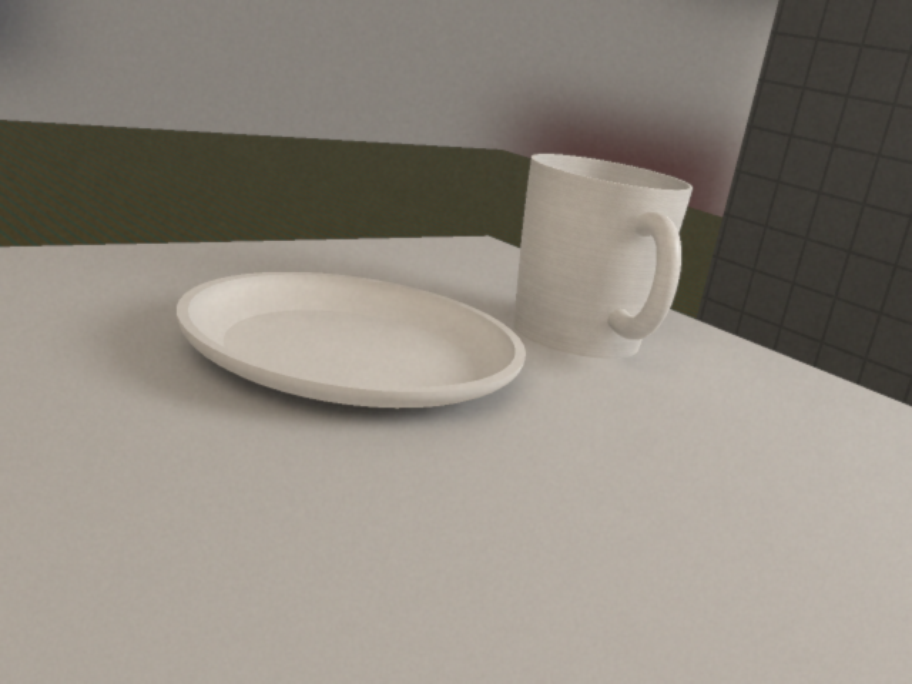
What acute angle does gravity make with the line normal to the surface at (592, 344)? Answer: 84 degrees.
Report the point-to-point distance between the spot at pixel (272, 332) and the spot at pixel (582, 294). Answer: 5 inches.
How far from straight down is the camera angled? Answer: 72 degrees.
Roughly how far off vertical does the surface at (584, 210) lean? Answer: 4 degrees.
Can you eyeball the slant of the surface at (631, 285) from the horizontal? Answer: 85 degrees.
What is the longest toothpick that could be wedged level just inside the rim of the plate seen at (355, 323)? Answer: 5 inches.
